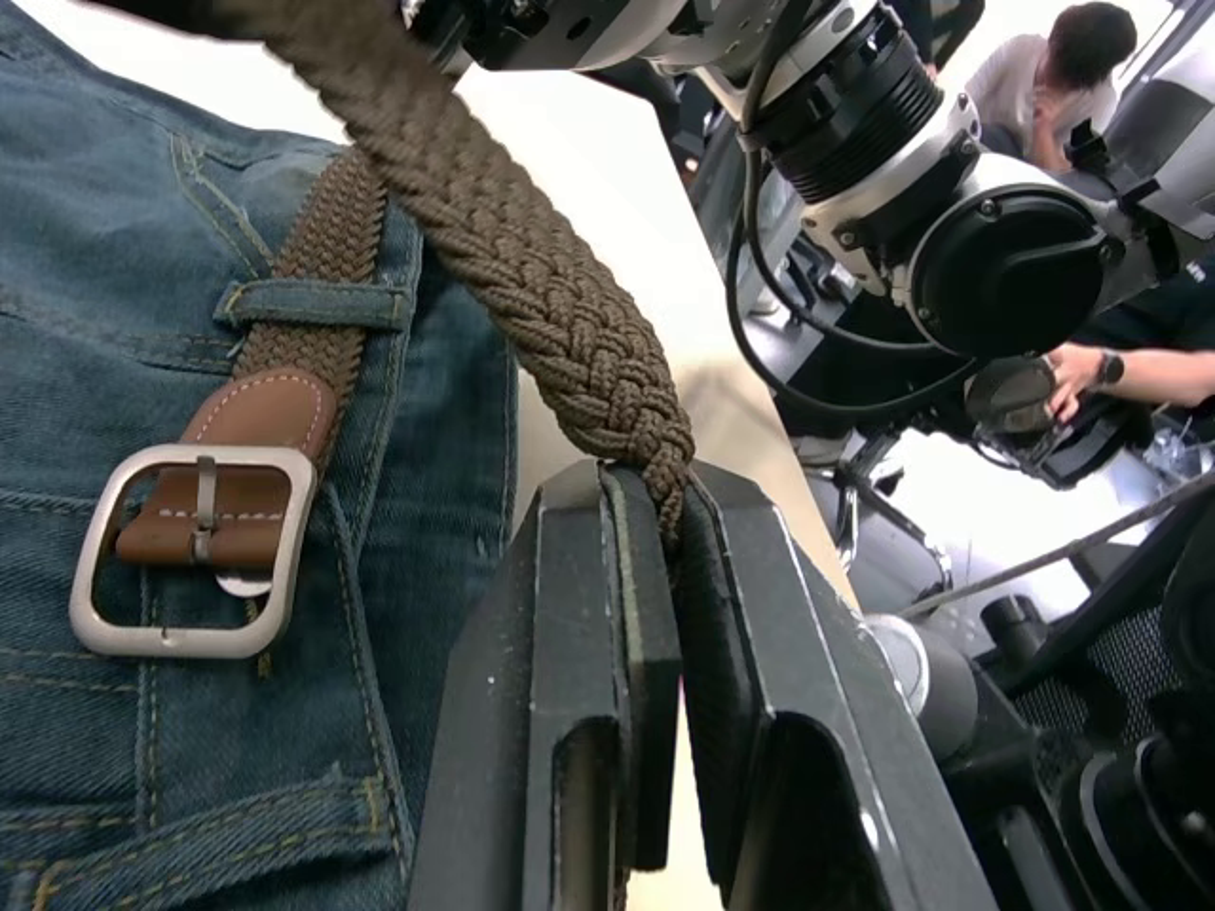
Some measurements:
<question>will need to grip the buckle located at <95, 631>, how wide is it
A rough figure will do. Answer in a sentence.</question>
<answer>That'd be about 4 cm.</answer>
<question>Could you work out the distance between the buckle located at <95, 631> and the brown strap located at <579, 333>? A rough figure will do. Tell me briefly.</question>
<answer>11 cm</answer>
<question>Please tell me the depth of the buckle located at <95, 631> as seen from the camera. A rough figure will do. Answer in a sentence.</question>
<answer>The depth is 13 cm.</answer>
